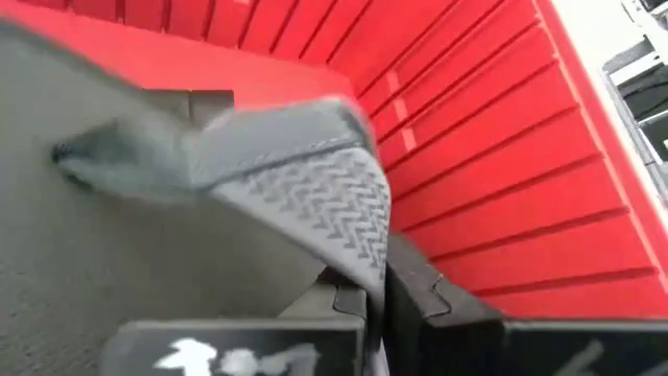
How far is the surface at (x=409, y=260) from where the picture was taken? Around 8.2 cm
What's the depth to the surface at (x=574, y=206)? Around 19.3 cm
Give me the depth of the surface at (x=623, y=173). Around 17.6 cm
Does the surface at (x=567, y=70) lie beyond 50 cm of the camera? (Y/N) N
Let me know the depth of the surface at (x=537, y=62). Around 20.9 cm
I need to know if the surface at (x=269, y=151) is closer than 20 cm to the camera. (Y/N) Y
